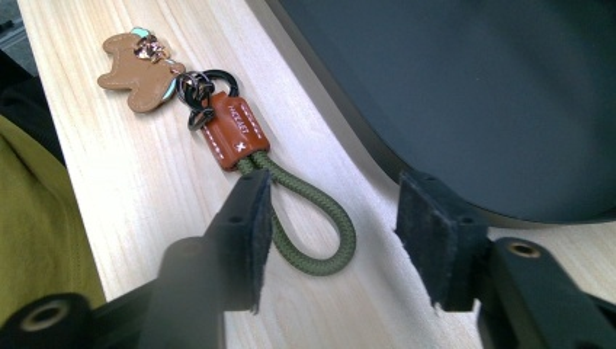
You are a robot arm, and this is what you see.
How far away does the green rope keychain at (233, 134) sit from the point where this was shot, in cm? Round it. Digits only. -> 15
